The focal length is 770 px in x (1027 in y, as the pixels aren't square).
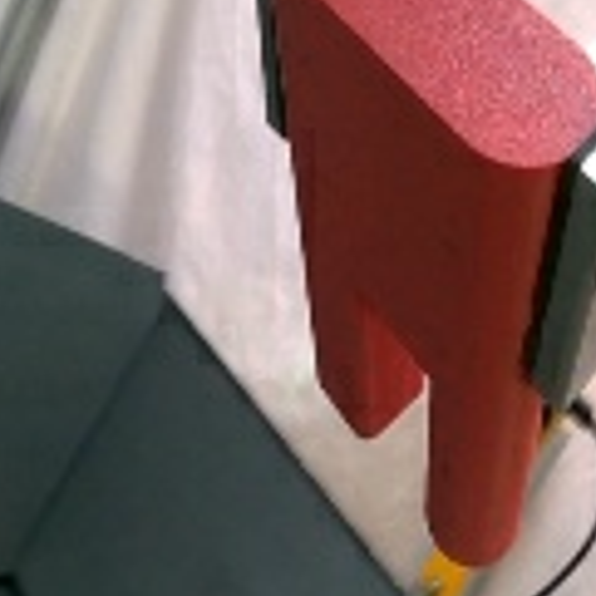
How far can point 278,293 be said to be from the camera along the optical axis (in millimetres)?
752

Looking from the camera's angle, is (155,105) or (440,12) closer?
(440,12)

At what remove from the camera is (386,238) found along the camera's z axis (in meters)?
0.131

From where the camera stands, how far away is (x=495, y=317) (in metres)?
0.116

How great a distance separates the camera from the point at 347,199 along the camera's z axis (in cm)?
13.8

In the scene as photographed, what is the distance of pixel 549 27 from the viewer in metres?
0.110

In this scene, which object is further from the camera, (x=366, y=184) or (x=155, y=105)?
(x=155, y=105)

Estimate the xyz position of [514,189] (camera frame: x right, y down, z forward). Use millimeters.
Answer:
(28, -11, 100)

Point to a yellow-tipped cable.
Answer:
(445, 583)

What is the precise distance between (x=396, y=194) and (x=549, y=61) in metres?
0.028

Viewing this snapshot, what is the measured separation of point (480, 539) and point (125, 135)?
81.7 cm

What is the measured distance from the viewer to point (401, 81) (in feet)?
0.356

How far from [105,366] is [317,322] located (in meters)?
0.500

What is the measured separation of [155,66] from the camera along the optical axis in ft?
3.007

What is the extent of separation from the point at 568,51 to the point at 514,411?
4.9 centimetres

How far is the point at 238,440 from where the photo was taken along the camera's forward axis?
621 millimetres

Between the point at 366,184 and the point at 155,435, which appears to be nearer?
the point at 366,184

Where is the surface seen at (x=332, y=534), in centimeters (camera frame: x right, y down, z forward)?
(2.6, 13.2, 56.7)
